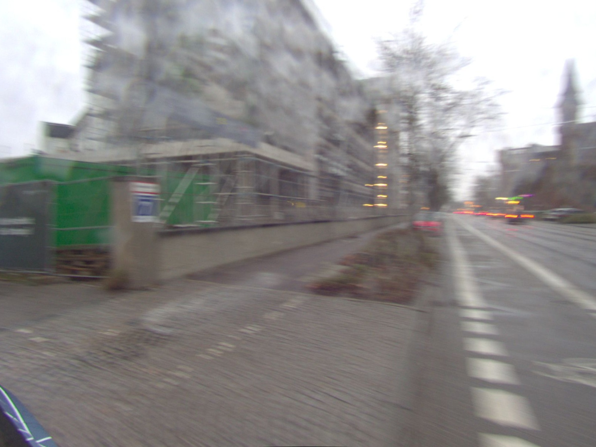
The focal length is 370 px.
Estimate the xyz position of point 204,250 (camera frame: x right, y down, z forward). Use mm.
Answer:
(-2126, 591, 8564)

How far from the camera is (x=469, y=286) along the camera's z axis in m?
7.35

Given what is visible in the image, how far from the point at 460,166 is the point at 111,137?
3232 cm

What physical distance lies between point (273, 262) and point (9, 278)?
582cm

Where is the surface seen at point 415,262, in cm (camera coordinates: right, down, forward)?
(315, 100, 981)

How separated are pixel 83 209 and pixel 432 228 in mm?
18555

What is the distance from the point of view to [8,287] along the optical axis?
6.98 metres

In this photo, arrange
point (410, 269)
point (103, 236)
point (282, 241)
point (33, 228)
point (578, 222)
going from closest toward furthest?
point (33, 228) < point (410, 269) < point (103, 236) < point (282, 241) < point (578, 222)

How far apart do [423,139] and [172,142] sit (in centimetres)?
2087

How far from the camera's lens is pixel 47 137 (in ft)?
263

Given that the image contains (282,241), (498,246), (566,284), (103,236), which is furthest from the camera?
(498,246)

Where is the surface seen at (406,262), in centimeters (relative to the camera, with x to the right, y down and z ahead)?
(285, 98, 960)

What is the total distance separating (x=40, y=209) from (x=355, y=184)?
54483 mm

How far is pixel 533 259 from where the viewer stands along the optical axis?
10.3 meters

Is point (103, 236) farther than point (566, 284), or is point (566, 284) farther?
point (103, 236)

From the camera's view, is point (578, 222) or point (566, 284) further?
point (578, 222)

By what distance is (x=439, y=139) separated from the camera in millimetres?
26765

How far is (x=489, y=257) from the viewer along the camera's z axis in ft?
36.6

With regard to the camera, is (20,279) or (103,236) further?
(103,236)

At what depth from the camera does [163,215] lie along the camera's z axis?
26.3 ft

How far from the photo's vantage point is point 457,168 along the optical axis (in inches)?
1450

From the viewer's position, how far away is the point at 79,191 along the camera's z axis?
10306 millimetres

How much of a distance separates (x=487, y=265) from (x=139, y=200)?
8649 mm
